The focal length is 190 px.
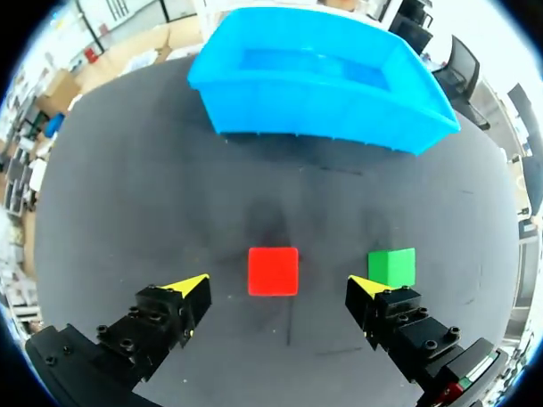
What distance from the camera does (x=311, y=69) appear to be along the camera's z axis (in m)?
0.183

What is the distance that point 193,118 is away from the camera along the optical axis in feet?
0.535

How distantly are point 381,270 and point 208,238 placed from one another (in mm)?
134

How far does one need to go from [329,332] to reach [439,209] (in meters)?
0.178

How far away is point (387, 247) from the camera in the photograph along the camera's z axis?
0.140 m

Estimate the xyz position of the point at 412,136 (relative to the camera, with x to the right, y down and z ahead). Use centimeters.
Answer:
(13.2, -6.5, 13.3)

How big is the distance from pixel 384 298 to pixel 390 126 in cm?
13.9

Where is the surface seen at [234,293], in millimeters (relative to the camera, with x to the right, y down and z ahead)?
(-29, 67, 128)

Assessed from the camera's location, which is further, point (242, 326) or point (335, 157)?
point (335, 157)

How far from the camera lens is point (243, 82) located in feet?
0.321

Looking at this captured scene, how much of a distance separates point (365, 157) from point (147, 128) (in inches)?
8.80

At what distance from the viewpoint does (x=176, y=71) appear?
0.608ft

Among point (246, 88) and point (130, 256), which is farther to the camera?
point (130, 256)

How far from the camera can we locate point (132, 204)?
139 millimetres

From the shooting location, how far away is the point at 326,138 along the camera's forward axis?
161 mm

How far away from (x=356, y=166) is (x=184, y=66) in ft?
0.836

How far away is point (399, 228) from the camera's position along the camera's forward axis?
144 mm

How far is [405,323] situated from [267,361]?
0.408ft

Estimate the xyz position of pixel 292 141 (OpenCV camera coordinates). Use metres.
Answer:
(0.019, -0.055, 0.159)

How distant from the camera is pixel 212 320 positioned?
0.121 meters
